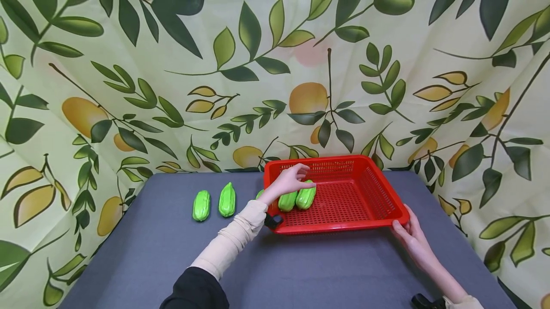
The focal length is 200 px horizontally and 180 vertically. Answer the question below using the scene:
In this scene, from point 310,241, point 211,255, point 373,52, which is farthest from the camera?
point 310,241

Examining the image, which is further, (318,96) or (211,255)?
(318,96)

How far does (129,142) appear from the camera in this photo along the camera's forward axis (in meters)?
0.643

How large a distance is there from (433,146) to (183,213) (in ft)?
2.798

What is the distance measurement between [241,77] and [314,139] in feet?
0.977

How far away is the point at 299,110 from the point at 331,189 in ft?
1.064

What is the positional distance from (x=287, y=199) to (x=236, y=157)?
250 millimetres

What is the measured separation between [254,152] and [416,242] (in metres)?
0.506

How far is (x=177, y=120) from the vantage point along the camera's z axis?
0.571m

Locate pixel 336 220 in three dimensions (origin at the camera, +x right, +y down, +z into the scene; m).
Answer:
(0.184, 0.215, 0.585)

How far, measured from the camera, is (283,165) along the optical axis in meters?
0.653

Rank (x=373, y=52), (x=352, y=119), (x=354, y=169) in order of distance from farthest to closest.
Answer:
(x=354, y=169) → (x=352, y=119) → (x=373, y=52)

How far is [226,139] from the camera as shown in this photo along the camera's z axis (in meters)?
0.650

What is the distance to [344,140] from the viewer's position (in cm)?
65.0

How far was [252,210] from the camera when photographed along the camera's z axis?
1.348 feet

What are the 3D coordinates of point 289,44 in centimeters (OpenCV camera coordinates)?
(3.4, -26.3, 42.8)

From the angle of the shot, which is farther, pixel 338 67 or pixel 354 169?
pixel 354 169

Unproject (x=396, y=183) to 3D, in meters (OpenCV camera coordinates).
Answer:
(0.418, 0.107, 0.676)

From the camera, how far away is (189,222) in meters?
0.608

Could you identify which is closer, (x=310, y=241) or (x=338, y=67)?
(x=338, y=67)

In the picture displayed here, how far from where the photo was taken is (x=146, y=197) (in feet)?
2.248

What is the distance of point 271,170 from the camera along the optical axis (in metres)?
0.634

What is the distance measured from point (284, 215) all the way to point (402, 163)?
45.2 centimetres
